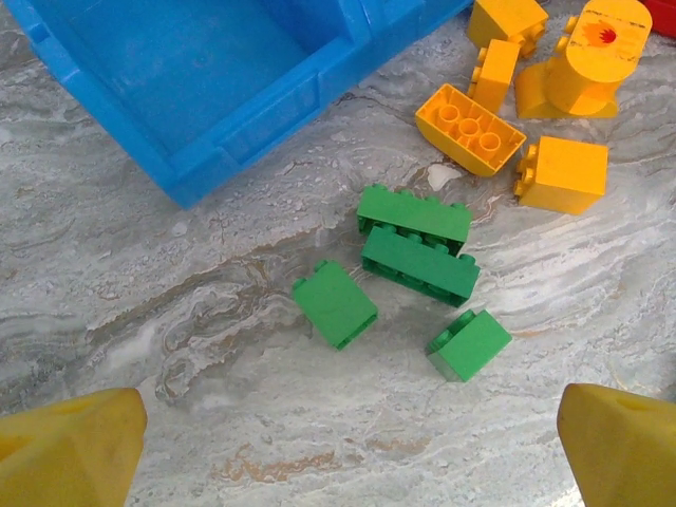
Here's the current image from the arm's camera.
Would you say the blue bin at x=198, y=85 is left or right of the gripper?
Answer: Left!
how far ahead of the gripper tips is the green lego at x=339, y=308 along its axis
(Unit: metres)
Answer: About 0.12 metres along the axis.
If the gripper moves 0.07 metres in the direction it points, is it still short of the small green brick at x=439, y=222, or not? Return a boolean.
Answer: True
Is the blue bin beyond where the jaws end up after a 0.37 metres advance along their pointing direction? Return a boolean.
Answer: False
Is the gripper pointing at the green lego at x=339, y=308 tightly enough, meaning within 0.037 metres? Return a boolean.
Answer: False
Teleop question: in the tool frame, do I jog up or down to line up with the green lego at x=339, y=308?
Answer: Go down.
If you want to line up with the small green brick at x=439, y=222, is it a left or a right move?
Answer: My answer: right.
